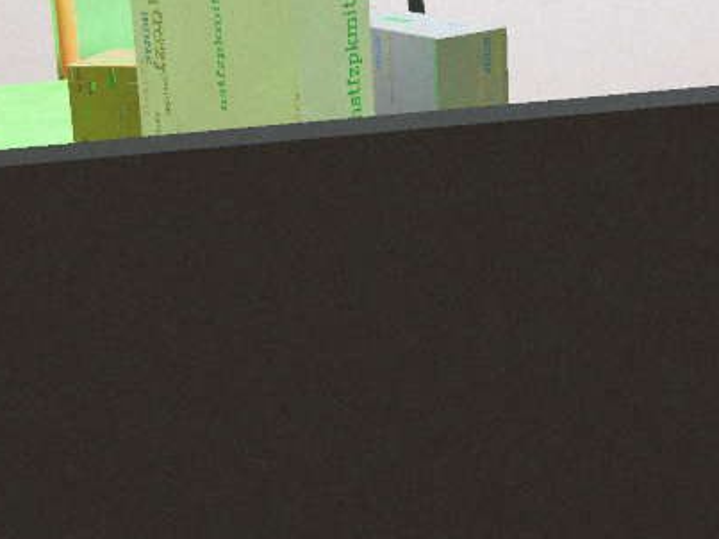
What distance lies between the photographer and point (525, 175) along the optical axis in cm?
41.5

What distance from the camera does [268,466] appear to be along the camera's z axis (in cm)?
42.6

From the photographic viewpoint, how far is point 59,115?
202.9cm

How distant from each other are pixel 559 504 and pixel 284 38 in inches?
23.01

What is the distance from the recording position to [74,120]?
1.21 meters

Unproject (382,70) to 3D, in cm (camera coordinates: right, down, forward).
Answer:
(1.6, -13.4, 110.2)

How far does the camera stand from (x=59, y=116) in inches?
79.44

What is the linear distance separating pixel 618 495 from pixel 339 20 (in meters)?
0.59

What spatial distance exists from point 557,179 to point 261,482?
0.358ft

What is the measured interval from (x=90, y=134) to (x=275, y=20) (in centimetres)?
27.3

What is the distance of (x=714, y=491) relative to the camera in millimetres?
450

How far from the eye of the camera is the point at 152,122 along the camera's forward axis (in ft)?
3.76

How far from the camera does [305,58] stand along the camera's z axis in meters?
0.98

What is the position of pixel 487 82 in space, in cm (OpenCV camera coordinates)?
(8.4, -12.2, 107.6)

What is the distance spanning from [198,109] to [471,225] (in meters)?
0.69

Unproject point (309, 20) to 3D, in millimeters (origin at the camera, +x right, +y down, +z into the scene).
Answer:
(-30, -148, 975)

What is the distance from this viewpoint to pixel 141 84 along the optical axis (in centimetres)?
114.8
